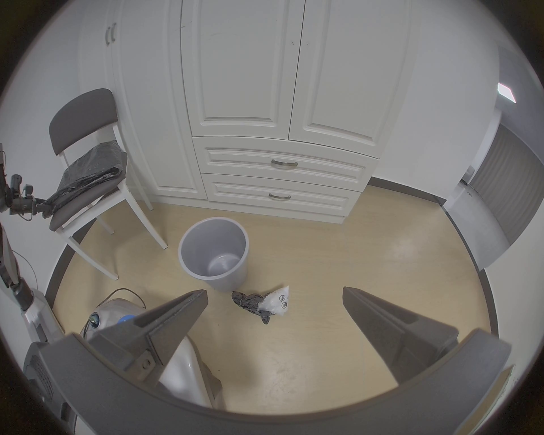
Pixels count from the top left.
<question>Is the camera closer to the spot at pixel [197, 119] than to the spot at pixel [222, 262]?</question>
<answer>yes</answer>
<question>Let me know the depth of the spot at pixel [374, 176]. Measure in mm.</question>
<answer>1121</answer>
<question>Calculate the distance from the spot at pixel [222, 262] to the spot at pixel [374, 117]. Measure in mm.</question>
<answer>857</answer>
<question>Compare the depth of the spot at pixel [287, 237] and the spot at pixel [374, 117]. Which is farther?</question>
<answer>spot at pixel [287, 237]</answer>
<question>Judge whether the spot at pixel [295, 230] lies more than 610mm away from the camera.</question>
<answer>yes</answer>
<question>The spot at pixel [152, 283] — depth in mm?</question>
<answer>529</answer>
